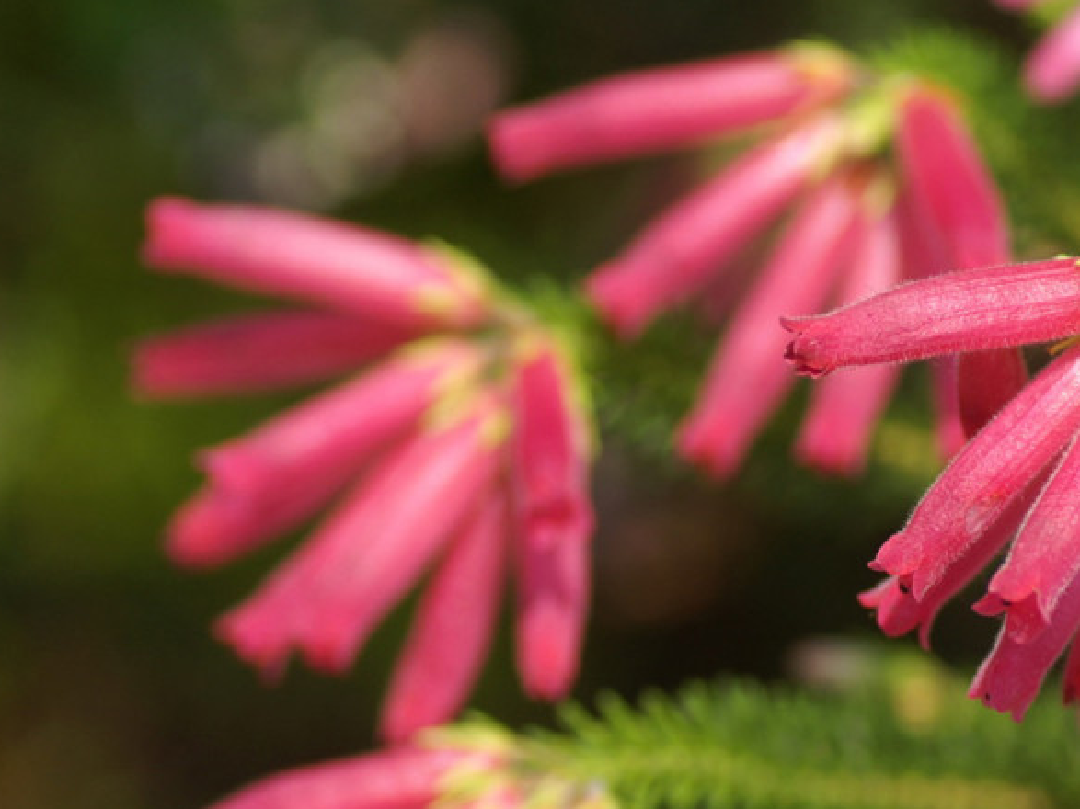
Give me the depth of the pink flower petal at (313, 263). Report lengths in m. Round it.
Answer: Estimated at 0.22 meters.
Give me the depth of the spot at (547, 532). Report lengths in m. Round it.
Answer: The spot at (547, 532) sits about 0.20 meters away.
So how far away from us is the spot at (847, 100) in this picture in m? Round it.
Answer: Looks like 0.22 meters.
